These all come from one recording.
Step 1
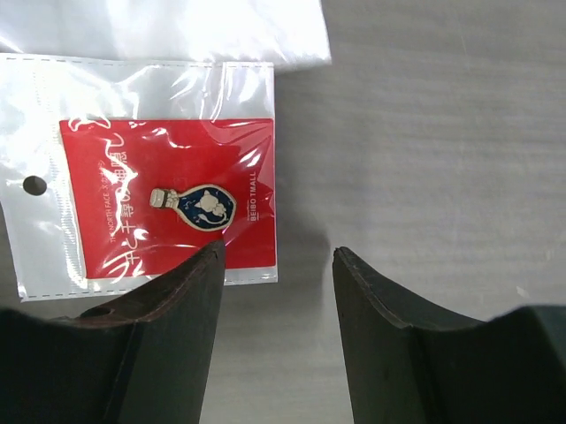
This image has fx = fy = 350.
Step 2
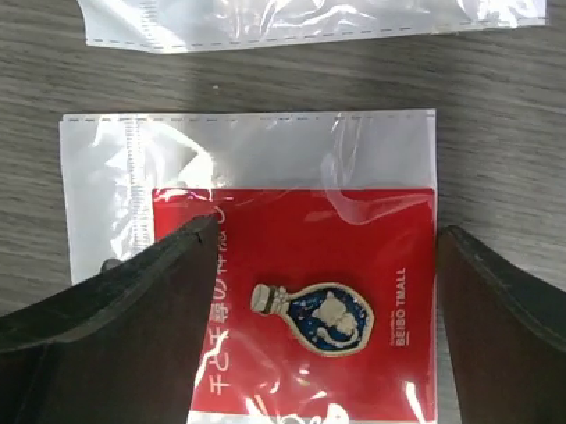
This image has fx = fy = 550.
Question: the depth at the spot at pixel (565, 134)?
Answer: 14 cm.

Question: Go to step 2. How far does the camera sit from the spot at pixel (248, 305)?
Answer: 15 cm.

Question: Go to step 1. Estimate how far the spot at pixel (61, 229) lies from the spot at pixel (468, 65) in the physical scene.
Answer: 19 cm.

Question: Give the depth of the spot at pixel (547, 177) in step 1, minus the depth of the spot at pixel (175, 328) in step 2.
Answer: 6 cm.

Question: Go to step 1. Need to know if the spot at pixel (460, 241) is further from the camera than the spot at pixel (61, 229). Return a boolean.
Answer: True

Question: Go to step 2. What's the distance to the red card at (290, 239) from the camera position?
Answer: 15 cm.

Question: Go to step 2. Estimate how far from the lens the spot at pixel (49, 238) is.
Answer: 17 cm.

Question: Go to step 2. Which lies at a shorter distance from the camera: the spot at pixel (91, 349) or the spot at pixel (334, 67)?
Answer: The spot at pixel (91, 349).

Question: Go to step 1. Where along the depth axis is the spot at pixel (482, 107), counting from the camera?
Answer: 17 cm.

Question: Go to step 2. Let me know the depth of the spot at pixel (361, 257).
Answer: 15 cm.

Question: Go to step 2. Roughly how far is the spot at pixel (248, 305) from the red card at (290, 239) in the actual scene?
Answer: 2 cm.

